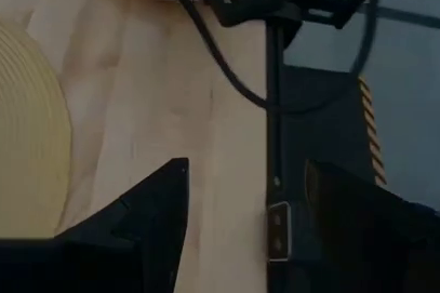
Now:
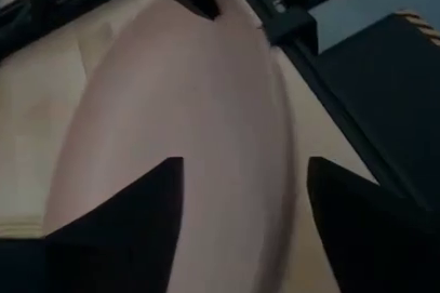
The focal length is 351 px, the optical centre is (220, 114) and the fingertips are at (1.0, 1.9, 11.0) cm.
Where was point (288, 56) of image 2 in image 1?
[266, 32]
